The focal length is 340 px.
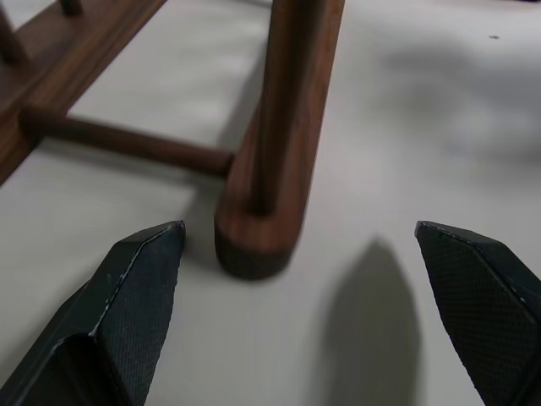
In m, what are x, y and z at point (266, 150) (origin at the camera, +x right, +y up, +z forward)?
(-0.001, 0.012, 0.075)

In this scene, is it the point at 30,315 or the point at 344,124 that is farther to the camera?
the point at 344,124

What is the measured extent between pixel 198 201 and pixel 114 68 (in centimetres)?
8.7

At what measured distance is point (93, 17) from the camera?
0.492ft

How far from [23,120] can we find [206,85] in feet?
0.237

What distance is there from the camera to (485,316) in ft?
0.226

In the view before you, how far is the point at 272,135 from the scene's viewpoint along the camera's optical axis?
2.75 inches

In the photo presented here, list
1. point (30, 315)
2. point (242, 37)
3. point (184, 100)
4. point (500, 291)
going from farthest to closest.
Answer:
point (242, 37) > point (184, 100) > point (30, 315) > point (500, 291)

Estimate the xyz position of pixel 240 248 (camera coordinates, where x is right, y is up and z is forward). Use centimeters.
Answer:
(-0.8, -1.2, 8.9)

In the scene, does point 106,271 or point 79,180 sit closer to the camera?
point 106,271

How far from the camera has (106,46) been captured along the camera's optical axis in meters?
0.153

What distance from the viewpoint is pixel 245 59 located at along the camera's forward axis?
168mm

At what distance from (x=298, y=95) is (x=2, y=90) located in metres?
0.116

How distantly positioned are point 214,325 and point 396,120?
0.121m

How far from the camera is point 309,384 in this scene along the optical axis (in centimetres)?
8.5

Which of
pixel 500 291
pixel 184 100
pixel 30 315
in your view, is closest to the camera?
pixel 500 291

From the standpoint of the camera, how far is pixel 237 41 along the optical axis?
0.179 meters

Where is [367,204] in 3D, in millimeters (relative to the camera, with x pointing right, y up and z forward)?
(35, 0, 121)

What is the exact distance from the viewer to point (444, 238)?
0.086 metres

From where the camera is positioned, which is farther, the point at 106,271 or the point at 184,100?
the point at 184,100

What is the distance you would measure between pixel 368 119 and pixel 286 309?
0.097 m

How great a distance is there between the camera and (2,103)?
112 mm

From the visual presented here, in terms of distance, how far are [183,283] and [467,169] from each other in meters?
0.124
